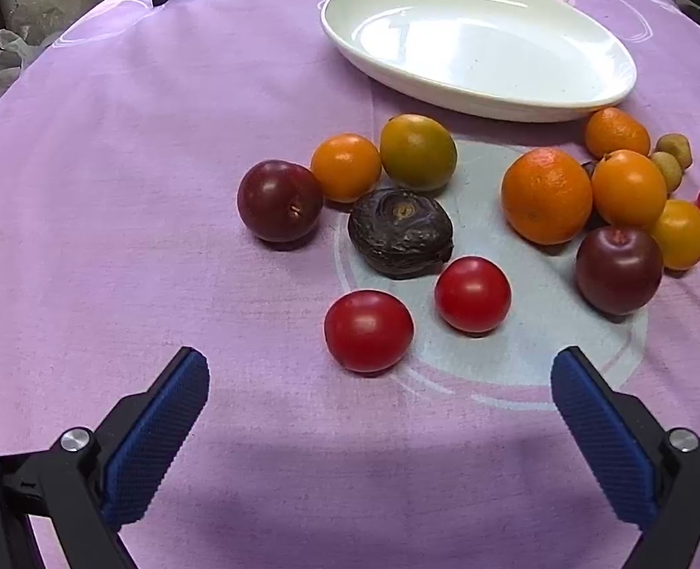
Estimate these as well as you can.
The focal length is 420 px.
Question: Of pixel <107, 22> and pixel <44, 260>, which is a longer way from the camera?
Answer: Pixel <107, 22>.

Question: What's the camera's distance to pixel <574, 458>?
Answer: 135 millimetres.

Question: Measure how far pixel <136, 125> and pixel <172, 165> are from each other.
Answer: 67 millimetres.

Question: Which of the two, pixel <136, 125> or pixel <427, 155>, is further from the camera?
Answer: Pixel <136, 125>.

